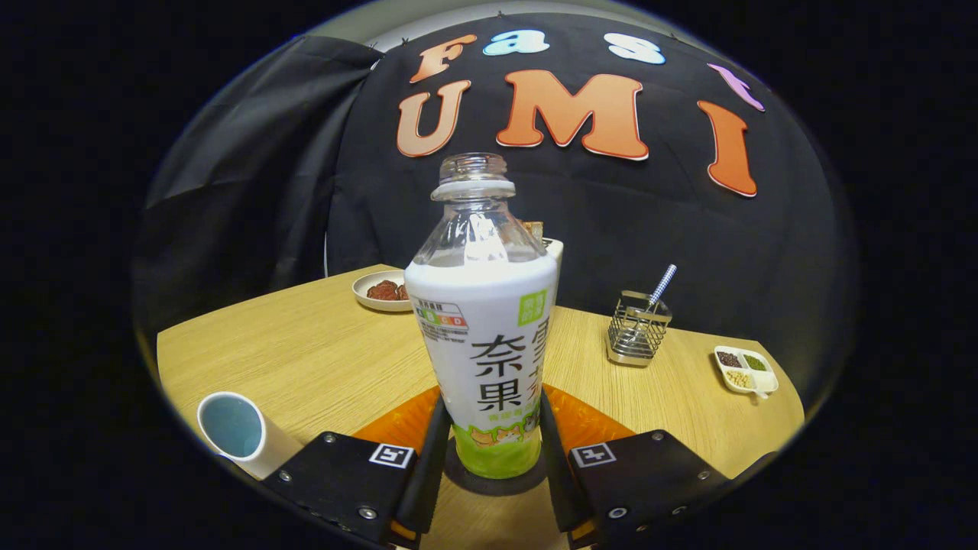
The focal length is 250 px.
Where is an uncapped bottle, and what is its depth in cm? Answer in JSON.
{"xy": [489, 337], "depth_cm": 7.7}
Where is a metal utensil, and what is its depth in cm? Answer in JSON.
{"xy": [662, 284], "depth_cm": 33.7}
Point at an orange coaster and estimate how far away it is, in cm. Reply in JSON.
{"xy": [593, 423], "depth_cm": 9.0}
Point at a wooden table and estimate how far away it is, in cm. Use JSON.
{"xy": [320, 344], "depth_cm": 30.2}
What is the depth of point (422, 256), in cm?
8.1
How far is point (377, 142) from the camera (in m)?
0.671
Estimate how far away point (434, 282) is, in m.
0.072
